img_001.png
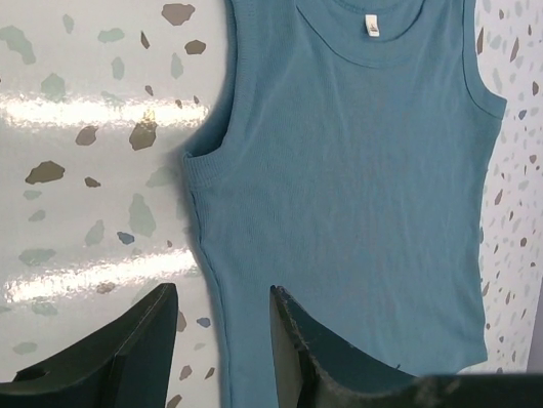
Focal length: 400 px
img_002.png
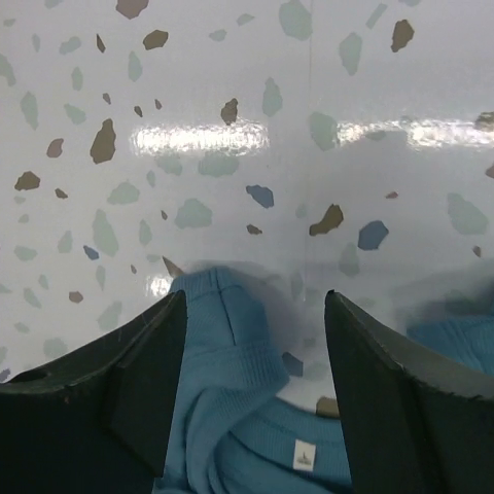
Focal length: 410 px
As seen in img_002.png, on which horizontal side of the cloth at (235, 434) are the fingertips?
right
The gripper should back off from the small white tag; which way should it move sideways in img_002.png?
left
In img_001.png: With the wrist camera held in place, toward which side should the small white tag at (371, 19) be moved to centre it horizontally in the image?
left
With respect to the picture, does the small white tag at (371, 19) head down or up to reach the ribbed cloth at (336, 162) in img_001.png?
down
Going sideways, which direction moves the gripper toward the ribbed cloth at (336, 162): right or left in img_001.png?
right
